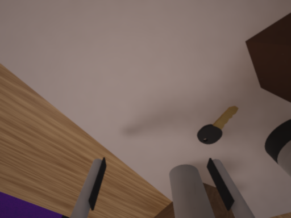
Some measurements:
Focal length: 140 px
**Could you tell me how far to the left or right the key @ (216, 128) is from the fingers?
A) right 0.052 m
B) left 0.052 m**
A

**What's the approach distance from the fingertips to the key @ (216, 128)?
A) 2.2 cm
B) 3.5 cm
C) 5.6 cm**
A

